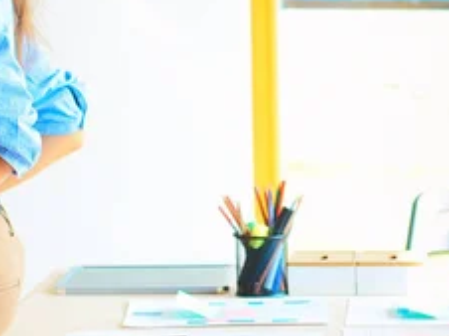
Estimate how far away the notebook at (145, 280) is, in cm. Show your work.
Edge pixels: (58, 278), (235, 278)
True size ≈ 33.4 cm
Apparent size = 235 − 58 = 177 px
Focal length ≈ 1330 px
Depth = focal length × true size / apparent size = 1330 × 33.4 / 177 = 251.0 cm
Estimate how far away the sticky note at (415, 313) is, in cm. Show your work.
Edge pixels: (394, 310), (436, 317)
True size ≈ 7.0 cm
Apparent size = √((436 − 394)² + (317 − 310)²) = 43 px
Depth = focal length × true size / apparent size = 1330 × 7.0 / 43 = 216.5 cm
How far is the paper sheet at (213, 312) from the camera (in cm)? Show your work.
Edge pixels: (124, 309), (328, 309)
True size ≈ 34.4 cm
Apparent size = 328 − 124 = 204 px
Depth = focal length × true size / apparent size = 1330 × 34.4 / 204 = 224.3 cm
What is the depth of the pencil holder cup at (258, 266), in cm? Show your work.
Edge pixels: (260, 236), (260, 297)
True size ≈ 11.0 cm
Apparent size = 297 − 236 = 61 px
Depth = focal length × true size / apparent size = 1330 × 11.0 / 61 = 239.8 cm
